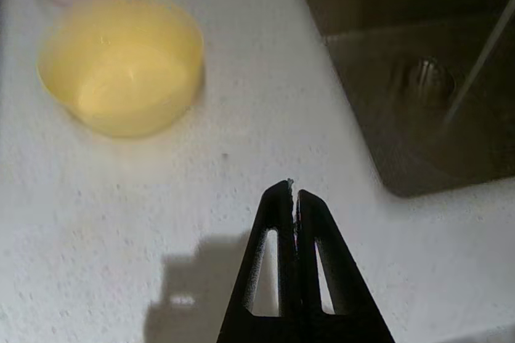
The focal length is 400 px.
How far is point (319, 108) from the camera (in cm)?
35.1
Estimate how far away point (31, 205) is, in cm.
29.7
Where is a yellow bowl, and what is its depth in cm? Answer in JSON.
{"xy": [119, 68], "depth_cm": 36.6}
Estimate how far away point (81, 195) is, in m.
0.30
